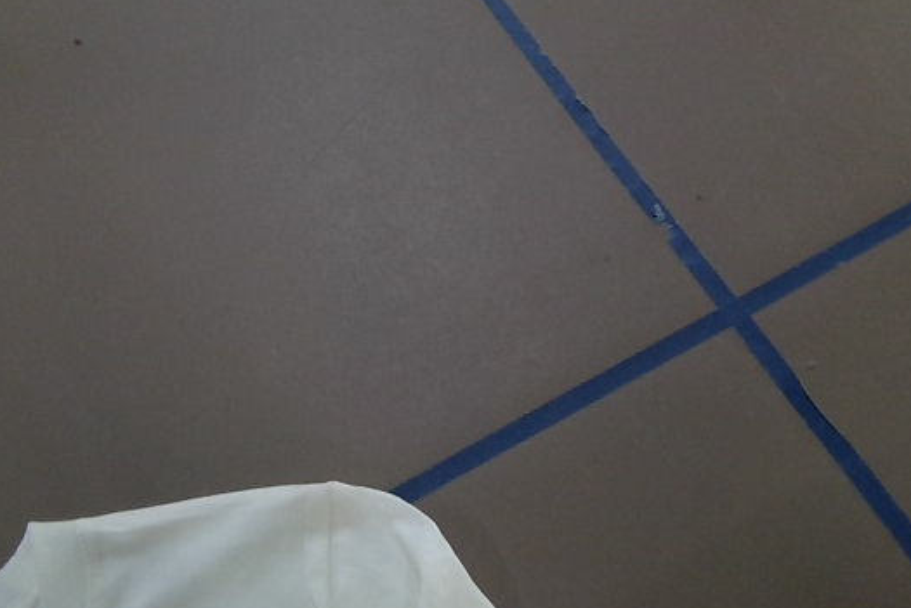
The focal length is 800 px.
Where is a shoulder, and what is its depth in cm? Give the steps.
Position in the image: (358, 574)
Edge pixels: (94, 566), (442, 537)
Apparent size = sqrt((442 - 94)**2 + (566 - 537)**2) = 349 px
Actual size ~ 15.1 cm
Distance = focal length * actual size / apparent size = 800 * 15.1 / 349 = 34.6 cm
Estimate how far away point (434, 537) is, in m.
0.333
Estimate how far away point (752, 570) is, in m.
0.323
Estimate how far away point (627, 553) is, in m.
0.329
